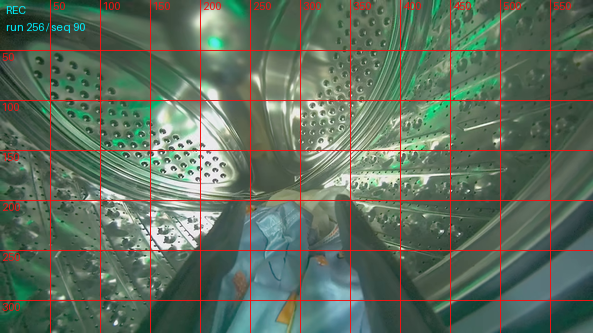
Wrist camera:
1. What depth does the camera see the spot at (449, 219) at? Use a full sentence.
The spot at (449, 219) is at a depth of 22.2 centimetres.
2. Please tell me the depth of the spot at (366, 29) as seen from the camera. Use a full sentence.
The z-distance from the camera to the spot at (366, 29) is 29.9 centimetres.
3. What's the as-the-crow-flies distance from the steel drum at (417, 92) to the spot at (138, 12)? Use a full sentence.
Measured in 3D, the distance from the steel drum at (417, 92) to the spot at (138, 12) is 34.2 centimetres.
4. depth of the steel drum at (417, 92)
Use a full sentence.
The steel drum at (417, 92) lies at roughly 29.7 centimetres from the camera.
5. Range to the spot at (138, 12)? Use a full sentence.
The picture puts the spot at (138, 12) at a depth of 24.0 centimetres.
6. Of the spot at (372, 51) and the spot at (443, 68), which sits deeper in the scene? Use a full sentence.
Of the spot at (372, 51) and the spot at (443, 68), the one with the larger depth is the spot at (372, 51).
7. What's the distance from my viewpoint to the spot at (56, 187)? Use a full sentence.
In camera coordinates, the spot at (56, 187) has a depth of 26.7 centimetres.
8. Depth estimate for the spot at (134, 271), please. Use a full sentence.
The spot at (134, 271) has a depth from the camera of 26.7 centimetres.
